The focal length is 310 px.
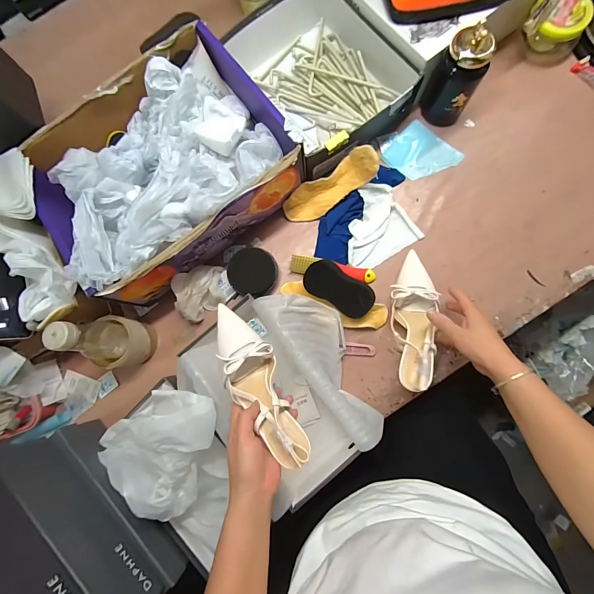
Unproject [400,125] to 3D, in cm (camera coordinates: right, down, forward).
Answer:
(20.8, -34.6, 62.5)

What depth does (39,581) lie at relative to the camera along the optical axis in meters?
0.342

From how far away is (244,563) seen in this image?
0.322m

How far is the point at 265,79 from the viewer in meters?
0.660

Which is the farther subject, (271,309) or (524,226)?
(524,226)

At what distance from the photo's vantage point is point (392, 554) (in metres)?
0.281

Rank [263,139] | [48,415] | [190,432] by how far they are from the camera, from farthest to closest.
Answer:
[48,415] → [263,139] → [190,432]

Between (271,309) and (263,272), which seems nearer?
(271,309)

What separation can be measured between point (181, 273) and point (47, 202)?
0.241 meters

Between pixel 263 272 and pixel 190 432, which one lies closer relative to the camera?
pixel 190 432

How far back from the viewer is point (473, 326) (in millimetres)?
448

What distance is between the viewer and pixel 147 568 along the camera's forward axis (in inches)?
17.57

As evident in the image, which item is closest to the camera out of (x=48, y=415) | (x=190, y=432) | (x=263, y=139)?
(x=190, y=432)

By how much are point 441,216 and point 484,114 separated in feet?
0.718

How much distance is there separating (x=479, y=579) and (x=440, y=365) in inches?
14.04

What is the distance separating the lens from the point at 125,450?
52.4cm

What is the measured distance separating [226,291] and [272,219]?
17.2 cm

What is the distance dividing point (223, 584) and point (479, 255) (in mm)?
613

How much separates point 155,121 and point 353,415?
0.591 m

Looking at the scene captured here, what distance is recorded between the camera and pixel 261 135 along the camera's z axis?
529 mm

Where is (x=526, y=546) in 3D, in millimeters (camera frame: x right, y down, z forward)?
(250, 271, 338)

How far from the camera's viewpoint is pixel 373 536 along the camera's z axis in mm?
318

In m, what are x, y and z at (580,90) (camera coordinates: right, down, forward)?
(0.539, -0.392, 0.589)
